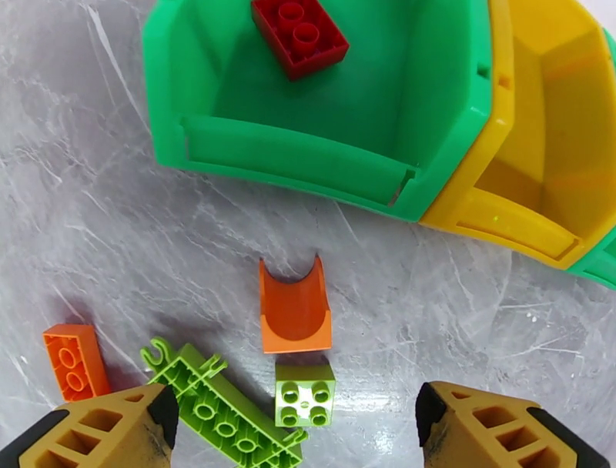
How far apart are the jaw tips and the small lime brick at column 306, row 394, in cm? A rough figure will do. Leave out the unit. 7
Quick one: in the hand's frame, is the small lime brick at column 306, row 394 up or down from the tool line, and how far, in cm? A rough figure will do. down 6
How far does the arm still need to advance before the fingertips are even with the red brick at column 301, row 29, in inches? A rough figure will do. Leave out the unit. 4
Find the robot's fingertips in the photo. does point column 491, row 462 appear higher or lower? lower
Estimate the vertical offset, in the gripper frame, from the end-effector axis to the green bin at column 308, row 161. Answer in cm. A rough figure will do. up 6
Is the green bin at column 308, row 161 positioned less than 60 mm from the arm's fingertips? no
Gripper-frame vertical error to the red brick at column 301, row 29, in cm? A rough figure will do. up 12
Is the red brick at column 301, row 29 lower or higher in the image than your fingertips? higher
